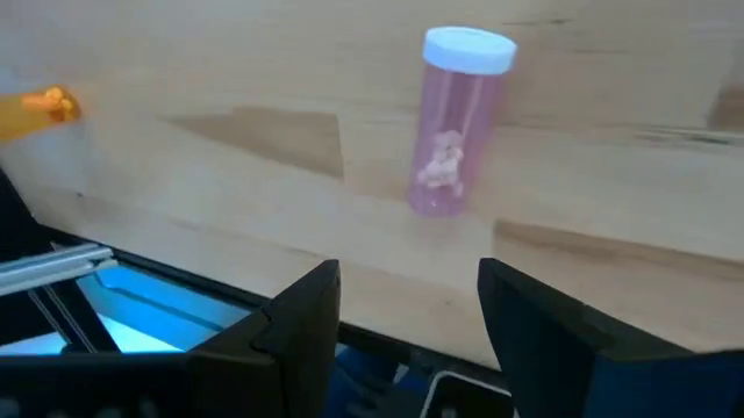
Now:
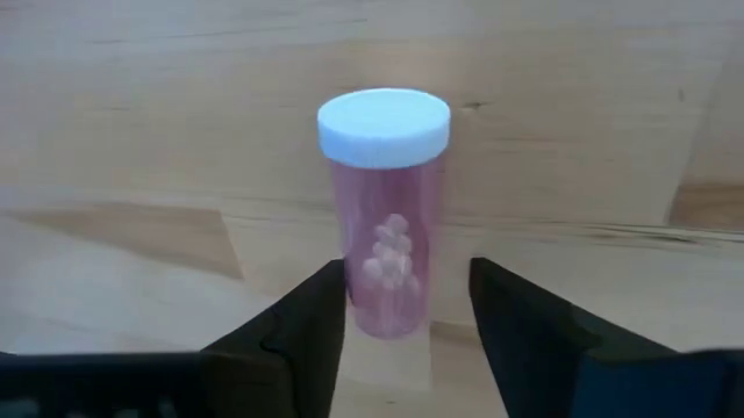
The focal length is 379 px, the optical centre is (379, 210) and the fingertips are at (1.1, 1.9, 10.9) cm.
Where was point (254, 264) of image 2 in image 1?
[356, 163]
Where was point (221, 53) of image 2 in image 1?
out of view
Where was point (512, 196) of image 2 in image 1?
[576, 100]
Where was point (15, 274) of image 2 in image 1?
[155, 174]
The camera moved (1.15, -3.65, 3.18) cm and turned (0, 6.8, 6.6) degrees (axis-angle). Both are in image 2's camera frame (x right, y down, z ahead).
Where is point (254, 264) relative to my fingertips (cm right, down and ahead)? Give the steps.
Match in image 1: (356, 163)
Lens distortion: small
Corrected for the turn = (356, 163) rotated by (0, -6.8, -6.6) degrees = (305, 168)
Shift in y = 168 - 264 = -96 px
Pixels from centre = 168 - 210 = -42 px
Depth = (focal length * move down - pixels from centre * move ahead) / shift = (379 * (-3.65) - (-42) * 3.18) / (-96) = (-1383.35 - (-133.56)) / (-96) = -1249.79 / (-96) = 13.0 cm
Right of the camera = (x - centre x) * depth / focal length = (254 - 379) * 13.0 / 379 = -4.3 cm
Down from the camera = (y - centre y) * depth / focal length = (264 - 210) * 13.0 / 379 = 1.9 cm
From the fingertips = (right, down, depth) - fingertips = (-4.3, 1.9, 13.0) - (1.1, 1.9, 10.9) = (-5.4, 0.0, 2.1) cm
If I closed now, would that point be between the fingertips? no
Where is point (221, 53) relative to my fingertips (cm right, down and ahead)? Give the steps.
Match in image 1: out of view, so can't triangulate
Depth by eye ≈ 9.2 cm
Right of the camera = (x - centre x) * depth / focal length = (221 - 379) * 9.2 / 379 = -3.8 cm
Down from the camera = (y - centre y) * depth / focal length = (53 - 210) * 9.2 / 379 = -3.8 cm
From the fingertips = (right, down, depth) - fingertips = (-3.8, -3.8, 9.2) - (1.1, 1.9, 10.9) = (-4.9, -5.7, -1.7) cm
If I closed now, would that point be between the fingertips? no
